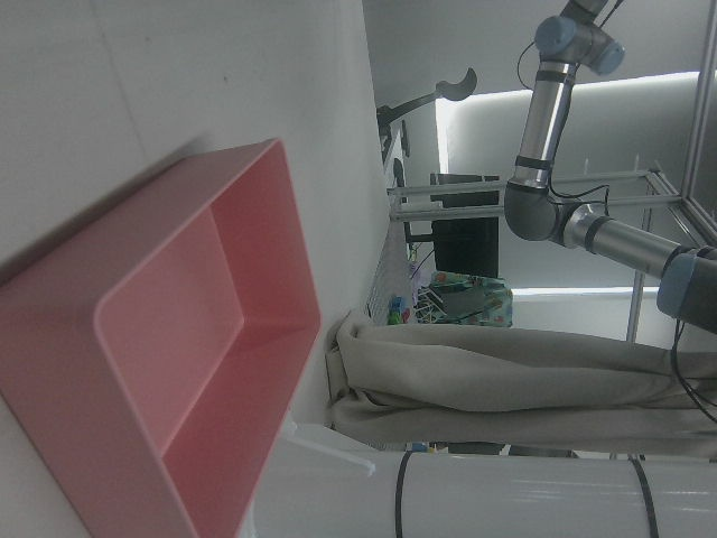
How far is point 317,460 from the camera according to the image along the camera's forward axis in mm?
620

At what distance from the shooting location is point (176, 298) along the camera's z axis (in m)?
0.52

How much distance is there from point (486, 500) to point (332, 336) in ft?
1.74

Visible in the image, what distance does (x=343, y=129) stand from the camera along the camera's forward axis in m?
1.21

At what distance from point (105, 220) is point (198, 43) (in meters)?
0.28

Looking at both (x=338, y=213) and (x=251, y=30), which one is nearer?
(x=251, y=30)

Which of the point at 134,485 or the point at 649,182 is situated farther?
the point at 649,182

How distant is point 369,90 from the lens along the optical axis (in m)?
1.53

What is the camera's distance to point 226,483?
0.44 m

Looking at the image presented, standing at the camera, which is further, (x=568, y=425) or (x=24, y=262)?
(x=568, y=425)

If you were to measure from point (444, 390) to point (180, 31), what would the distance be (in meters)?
0.71

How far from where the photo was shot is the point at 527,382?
3.106ft

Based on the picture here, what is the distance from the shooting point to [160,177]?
0.48 metres

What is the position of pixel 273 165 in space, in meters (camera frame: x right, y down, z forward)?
(-0.093, -0.108, 0.548)

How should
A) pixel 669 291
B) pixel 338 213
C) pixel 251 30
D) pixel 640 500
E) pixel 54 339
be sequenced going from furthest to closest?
pixel 338 213, pixel 669 291, pixel 251 30, pixel 640 500, pixel 54 339

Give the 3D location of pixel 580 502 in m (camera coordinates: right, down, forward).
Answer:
(0.233, 0.250, 0.547)

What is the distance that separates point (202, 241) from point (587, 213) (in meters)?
0.95

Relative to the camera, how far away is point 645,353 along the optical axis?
989 millimetres

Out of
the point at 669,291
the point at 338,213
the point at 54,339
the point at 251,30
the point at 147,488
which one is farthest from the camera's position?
the point at 338,213

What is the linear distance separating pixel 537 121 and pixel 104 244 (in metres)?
1.00

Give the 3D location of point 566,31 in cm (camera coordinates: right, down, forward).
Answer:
(40.3, -46.1, 101.6)

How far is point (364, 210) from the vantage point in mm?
1393

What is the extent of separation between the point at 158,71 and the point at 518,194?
88.9cm
